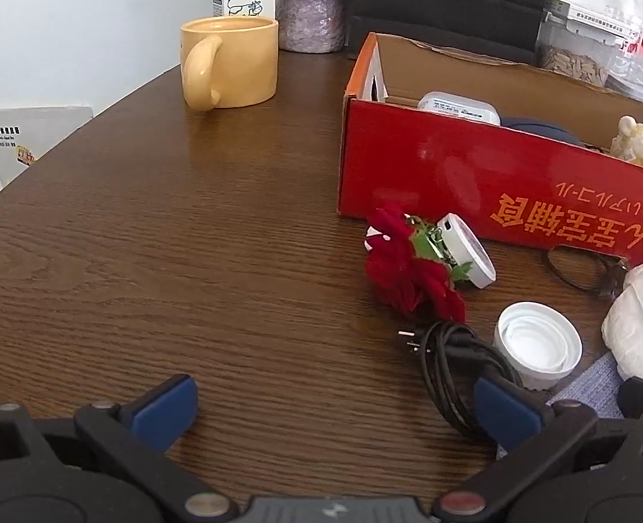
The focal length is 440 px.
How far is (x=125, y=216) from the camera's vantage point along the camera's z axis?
0.25 metres

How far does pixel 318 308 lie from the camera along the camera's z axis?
0.655 feet

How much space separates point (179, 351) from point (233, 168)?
159 millimetres

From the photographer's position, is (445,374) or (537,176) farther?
(537,176)

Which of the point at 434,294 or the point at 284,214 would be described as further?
the point at 284,214

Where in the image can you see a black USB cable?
(450,371)

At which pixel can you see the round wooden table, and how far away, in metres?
[135,260], 0.218 metres

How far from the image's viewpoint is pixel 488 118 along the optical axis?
0.28 meters

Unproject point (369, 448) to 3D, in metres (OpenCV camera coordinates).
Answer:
(0.017, 0.068, 0.147)

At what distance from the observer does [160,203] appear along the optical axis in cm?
26.0

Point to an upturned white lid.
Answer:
(537, 342)

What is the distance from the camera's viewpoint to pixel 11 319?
179 mm

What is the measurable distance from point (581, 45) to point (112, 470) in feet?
2.16

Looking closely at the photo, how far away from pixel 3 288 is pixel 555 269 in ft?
1.03

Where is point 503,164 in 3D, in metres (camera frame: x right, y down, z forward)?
(0.094, -0.051, 0.207)

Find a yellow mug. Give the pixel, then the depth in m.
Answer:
(231, 62), 0.355 m

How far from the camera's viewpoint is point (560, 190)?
0.21m

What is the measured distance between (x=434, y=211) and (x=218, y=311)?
12.8 centimetres

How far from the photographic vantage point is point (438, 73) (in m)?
0.39

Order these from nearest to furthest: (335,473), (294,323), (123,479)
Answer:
(123,479) → (335,473) → (294,323)

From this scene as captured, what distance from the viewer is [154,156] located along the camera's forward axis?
309 mm
